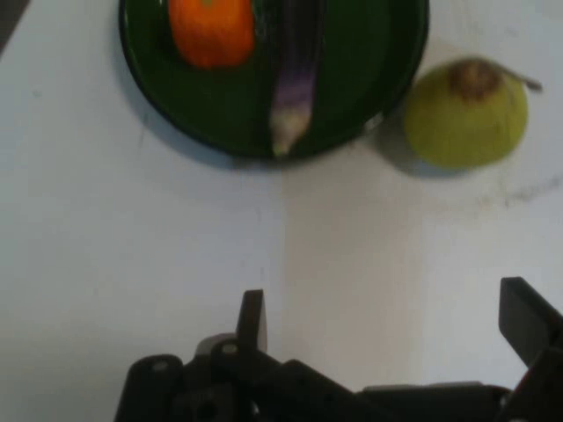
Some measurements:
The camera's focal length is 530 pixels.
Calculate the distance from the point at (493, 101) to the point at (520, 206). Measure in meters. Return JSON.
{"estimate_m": 0.106}
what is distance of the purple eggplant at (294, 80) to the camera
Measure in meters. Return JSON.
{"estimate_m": 0.366}
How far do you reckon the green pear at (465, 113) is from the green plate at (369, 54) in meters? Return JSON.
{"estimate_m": 0.112}
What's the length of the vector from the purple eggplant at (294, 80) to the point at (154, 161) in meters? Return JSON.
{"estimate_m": 0.118}
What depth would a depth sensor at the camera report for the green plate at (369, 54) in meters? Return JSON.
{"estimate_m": 0.400}
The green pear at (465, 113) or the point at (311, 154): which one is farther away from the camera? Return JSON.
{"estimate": "point at (311, 154)"}
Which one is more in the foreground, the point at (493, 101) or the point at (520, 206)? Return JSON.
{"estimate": "point at (493, 101)"}
